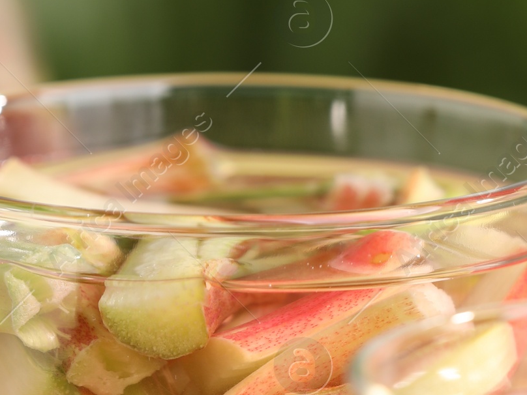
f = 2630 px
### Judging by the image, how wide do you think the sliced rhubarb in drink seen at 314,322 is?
0.4 inches

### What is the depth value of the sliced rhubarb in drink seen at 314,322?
11.8 inches

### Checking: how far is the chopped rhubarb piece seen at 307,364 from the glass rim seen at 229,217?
0.8 inches

